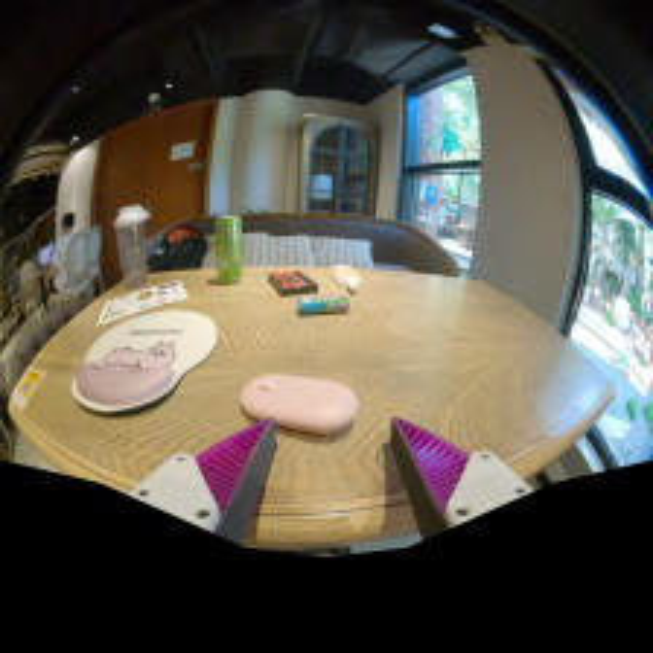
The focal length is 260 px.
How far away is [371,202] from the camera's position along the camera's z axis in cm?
253.8

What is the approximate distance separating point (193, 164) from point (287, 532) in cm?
336.7

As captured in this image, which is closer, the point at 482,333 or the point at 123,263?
the point at 482,333

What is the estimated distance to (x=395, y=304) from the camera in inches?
18.80

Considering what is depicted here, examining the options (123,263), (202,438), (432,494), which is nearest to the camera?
(432,494)

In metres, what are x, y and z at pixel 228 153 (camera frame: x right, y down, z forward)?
(-1.129, -1.989, 2.264)

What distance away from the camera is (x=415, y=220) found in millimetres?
2123

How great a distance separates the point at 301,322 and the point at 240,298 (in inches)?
6.04

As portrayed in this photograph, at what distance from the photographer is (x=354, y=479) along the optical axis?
164 mm

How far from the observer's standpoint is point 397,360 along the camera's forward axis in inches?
12.17

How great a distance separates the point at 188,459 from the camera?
93 millimetres

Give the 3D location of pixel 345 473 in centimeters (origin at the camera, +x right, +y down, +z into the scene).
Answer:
(1.4, 11.1, 16.9)

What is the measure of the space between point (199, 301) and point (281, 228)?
118.2 centimetres

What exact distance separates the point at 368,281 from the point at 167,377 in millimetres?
482

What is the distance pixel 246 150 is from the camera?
88.49 inches

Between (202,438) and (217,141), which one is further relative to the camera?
(217,141)

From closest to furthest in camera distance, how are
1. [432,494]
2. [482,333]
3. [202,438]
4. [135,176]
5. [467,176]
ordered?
1. [432,494]
2. [202,438]
3. [482,333]
4. [467,176]
5. [135,176]

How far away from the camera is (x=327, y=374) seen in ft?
0.912

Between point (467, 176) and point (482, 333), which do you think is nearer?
point (482, 333)

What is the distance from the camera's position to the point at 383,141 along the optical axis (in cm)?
213.8

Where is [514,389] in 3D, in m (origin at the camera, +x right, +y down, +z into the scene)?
(0.240, 0.081, 0.252)

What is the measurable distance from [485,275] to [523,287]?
27.2 centimetres

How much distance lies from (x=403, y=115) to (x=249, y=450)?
110.71 inches
